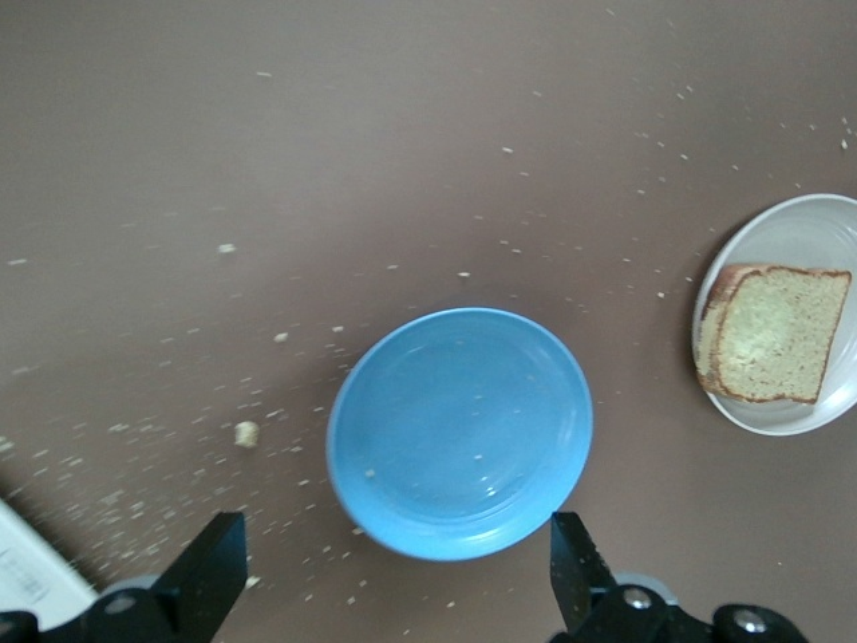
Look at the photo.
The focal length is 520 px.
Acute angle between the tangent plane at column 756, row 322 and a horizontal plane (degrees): 10 deg
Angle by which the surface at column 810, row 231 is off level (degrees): 7 deg
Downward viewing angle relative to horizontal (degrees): 75 deg
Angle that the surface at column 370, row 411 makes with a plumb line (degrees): 76 deg
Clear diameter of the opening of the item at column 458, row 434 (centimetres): 18.9 centimeters
